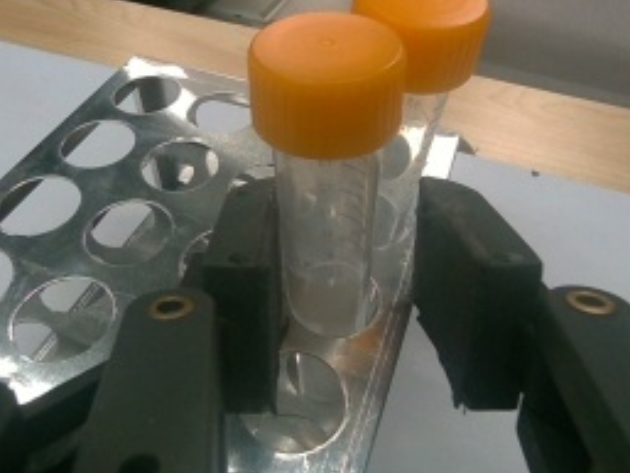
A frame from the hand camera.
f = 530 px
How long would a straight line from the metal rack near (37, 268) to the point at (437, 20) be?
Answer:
9.1 centimeters
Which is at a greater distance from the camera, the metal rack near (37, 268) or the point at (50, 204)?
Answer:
the point at (50, 204)
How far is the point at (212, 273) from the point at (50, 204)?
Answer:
17.6 centimeters
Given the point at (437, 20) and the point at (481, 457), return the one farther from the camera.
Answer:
the point at (481, 457)
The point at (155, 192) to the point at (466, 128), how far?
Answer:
21.3 centimeters
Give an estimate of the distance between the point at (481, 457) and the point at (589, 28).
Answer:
192.6 centimeters
